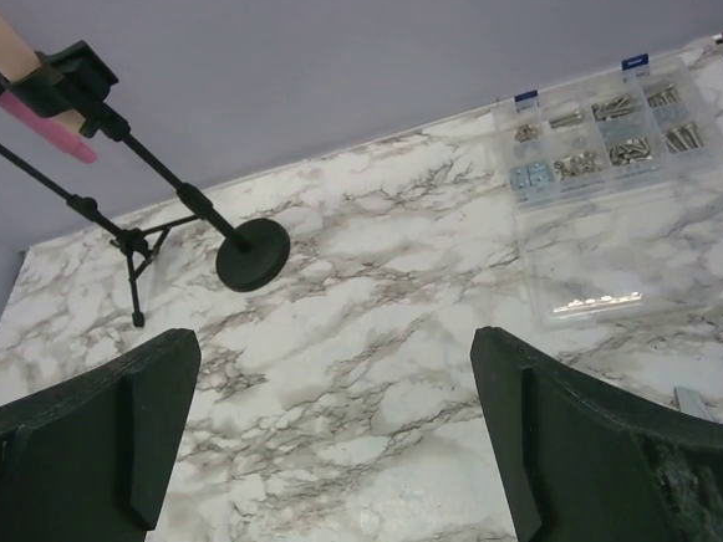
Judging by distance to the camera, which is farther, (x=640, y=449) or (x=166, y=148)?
(x=166, y=148)

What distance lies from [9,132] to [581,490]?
84.3 cm

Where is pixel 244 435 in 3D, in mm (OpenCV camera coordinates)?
(-130, 183, 537)

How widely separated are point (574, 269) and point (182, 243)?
21.54 inches

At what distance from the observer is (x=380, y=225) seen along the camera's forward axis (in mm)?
611

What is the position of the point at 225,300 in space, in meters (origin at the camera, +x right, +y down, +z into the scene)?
(-0.180, 0.039, 0.647)

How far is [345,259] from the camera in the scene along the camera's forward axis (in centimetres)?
60.6

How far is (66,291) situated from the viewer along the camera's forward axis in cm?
79.0

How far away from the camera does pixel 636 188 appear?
508 mm

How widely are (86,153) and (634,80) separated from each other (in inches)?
27.54

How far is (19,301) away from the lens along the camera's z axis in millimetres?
827

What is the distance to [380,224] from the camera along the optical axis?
2.010 ft

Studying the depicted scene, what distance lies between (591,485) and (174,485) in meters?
0.563

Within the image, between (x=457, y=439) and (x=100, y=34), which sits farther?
(x=100, y=34)

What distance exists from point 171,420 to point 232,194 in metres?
0.662

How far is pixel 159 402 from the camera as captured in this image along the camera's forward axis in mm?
119

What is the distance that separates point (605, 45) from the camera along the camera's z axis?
0.579 meters

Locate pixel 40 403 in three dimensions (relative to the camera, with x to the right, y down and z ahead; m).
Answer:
(-0.059, 0.024, 0.087)

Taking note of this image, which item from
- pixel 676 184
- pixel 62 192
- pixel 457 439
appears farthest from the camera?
pixel 62 192

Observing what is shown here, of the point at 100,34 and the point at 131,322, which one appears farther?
the point at 131,322

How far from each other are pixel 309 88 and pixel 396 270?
265 mm

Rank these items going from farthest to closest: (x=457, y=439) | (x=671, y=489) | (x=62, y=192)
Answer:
(x=62, y=192), (x=457, y=439), (x=671, y=489)

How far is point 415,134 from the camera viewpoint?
66.7 centimetres
